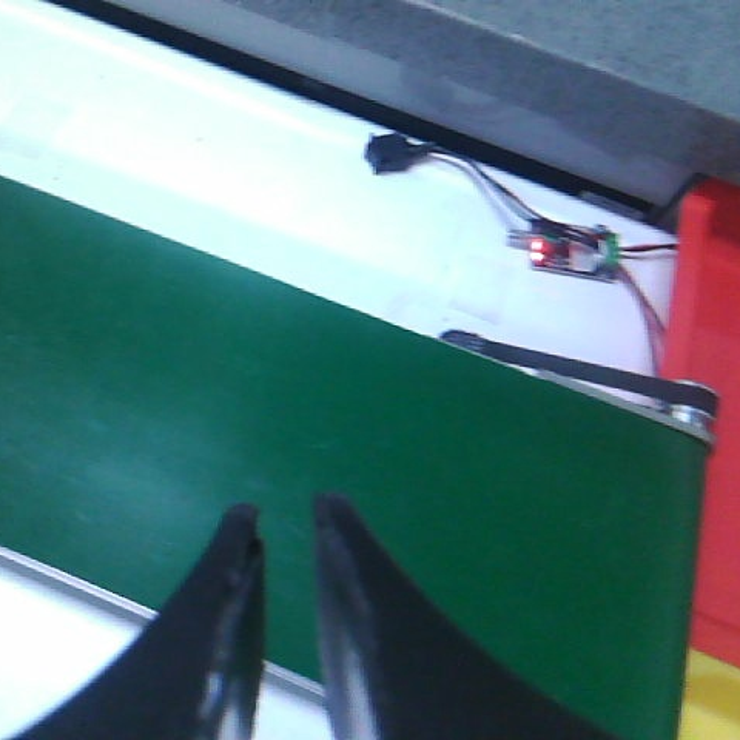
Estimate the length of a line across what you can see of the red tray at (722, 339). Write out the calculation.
Physical size ≈ 24.4 cm
Edges: (719, 182), (719, 657)
Size in the image = 657 - 182 = 475 px
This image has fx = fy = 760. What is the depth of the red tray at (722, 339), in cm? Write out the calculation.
Distance from the camera = focal length * physical size / size in the image = 760 * 24.4 / 475 = 39.0 cm
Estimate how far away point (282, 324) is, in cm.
32.4
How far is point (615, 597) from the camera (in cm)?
28.8
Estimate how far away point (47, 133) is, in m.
0.447
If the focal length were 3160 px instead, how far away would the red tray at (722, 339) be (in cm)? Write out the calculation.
Distance from the camera = focal length * physical size / size in the image = 3160 * 24.4 / 475 = 162.3 cm
